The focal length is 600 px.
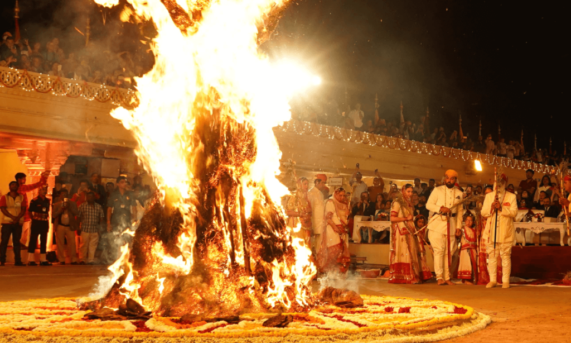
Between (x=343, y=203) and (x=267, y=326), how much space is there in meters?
7.06

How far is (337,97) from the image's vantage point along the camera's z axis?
27531mm

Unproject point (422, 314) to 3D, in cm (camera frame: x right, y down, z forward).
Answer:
(141, 148, 617)

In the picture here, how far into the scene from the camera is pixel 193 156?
6.64 m

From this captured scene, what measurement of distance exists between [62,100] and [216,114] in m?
12.5

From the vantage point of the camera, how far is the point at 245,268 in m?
6.46

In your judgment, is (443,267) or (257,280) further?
(443,267)

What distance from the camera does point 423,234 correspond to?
12383mm

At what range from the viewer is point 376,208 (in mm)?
15727

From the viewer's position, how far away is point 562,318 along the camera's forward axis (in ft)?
21.3

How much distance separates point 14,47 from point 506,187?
1360 cm

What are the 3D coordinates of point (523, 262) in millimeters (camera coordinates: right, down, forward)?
(5055, 1933, 12656)

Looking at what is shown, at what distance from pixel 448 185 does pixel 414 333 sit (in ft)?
20.9

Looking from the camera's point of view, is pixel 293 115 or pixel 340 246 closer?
pixel 340 246

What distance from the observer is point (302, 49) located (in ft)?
84.3

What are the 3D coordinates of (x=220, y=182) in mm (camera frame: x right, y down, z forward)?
(-719, 120, 6605)

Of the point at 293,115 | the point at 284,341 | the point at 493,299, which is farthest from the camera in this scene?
the point at 293,115

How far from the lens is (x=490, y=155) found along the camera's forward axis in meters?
30.4

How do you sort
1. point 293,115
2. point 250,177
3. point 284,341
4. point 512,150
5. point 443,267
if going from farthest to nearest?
point 512,150
point 293,115
point 443,267
point 250,177
point 284,341

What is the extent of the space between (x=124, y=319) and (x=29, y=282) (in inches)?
197

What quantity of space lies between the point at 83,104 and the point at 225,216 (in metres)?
13.0

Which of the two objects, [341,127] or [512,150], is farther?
[512,150]

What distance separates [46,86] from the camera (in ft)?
56.9
